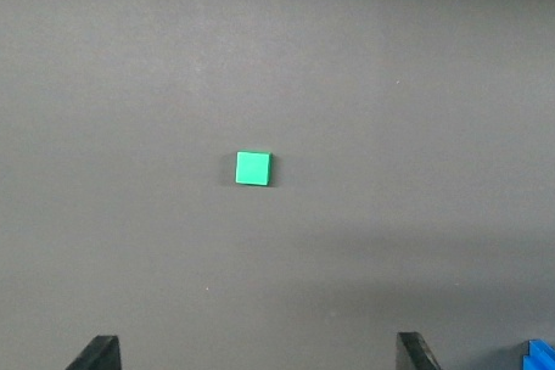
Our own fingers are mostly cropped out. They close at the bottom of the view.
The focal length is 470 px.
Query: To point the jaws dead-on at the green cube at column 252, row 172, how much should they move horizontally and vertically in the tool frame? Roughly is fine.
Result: left by 3 cm and up by 5 cm
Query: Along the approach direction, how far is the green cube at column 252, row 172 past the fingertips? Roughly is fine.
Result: 38 cm
